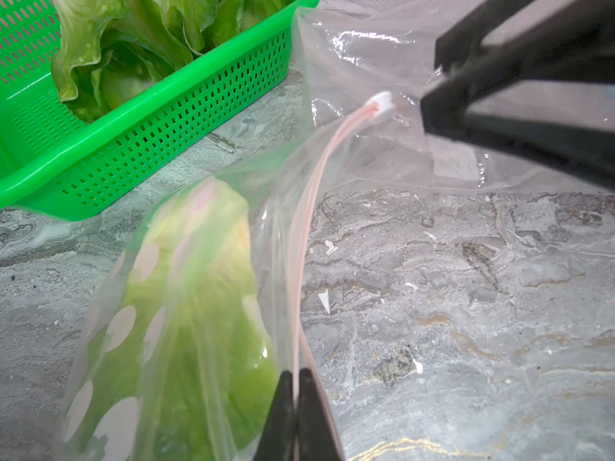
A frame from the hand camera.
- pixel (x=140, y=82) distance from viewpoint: 22.8 cm
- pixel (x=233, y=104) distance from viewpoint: 27.7 cm
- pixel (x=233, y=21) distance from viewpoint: 23.5 cm
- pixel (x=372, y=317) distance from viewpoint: 23.1 cm
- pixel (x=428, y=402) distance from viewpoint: 21.0 cm
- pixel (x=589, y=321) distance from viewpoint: 24.1 cm
